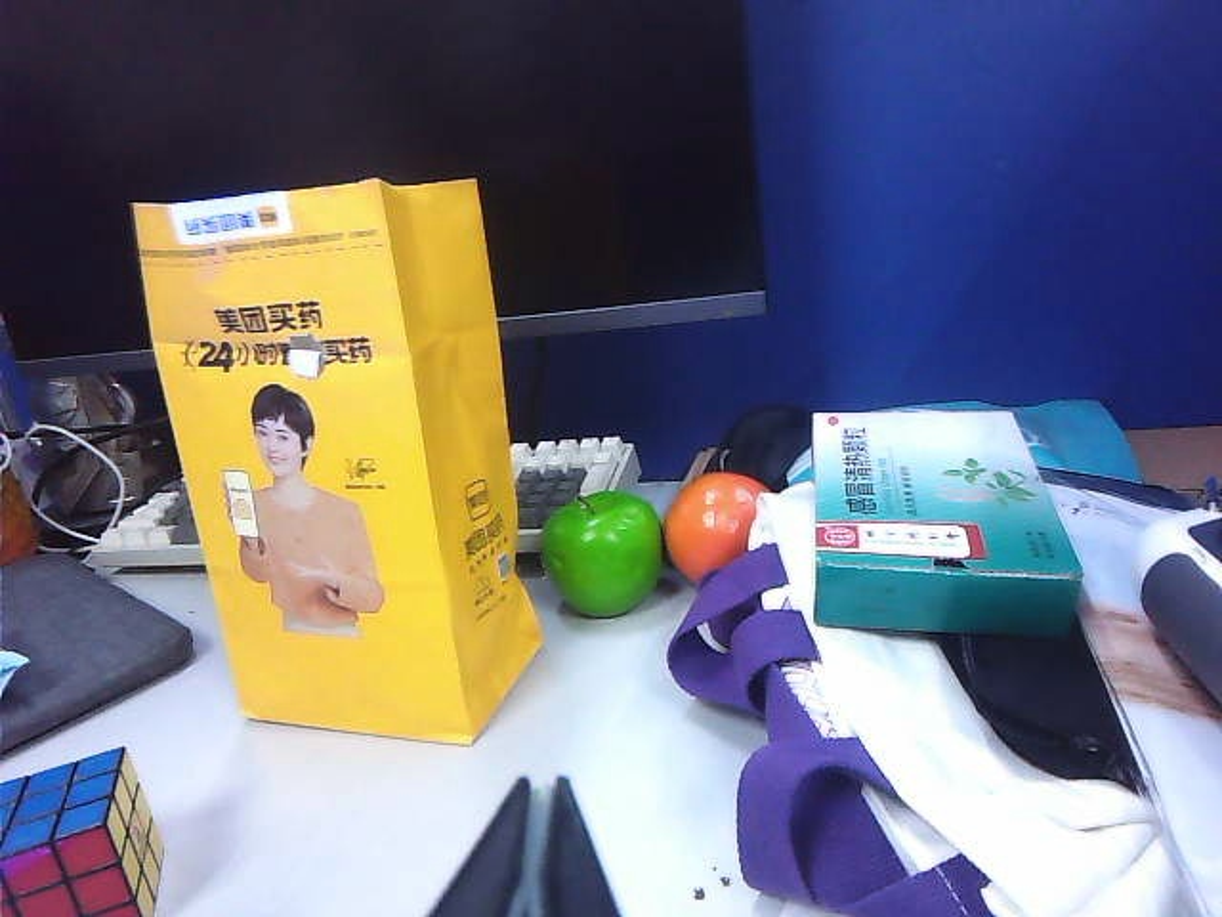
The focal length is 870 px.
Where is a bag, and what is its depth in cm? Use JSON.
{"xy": [325, 319], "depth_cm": 39.8}
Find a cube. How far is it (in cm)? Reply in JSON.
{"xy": [83, 849], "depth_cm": 33.8}
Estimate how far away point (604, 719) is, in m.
0.46
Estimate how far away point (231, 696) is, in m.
0.53
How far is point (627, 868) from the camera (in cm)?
35.9
